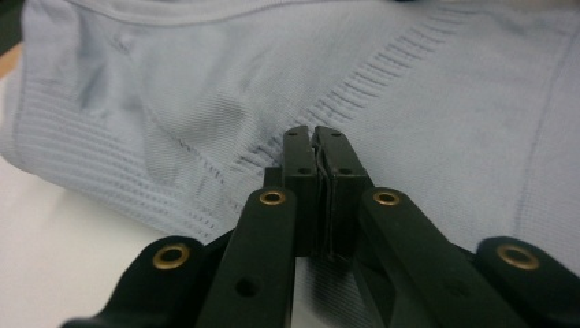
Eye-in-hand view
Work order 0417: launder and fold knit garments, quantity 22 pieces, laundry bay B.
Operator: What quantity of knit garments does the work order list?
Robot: 22 pieces
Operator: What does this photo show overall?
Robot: A black robotic gripper with brass-coloured rings at its joints reaches in from the bottom of the view. In front of it, a pale blue-grey piece of fabric with ribbed and textured patterns lies on a white surface.
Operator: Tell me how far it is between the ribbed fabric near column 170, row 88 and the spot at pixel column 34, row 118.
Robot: Straight-line distance, the ribbed fabric near column 170, row 88 to the spot at pixel column 34, row 118: 6.5 cm.
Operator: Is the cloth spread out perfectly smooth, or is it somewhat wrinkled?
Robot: It is somewhat wrinkled.
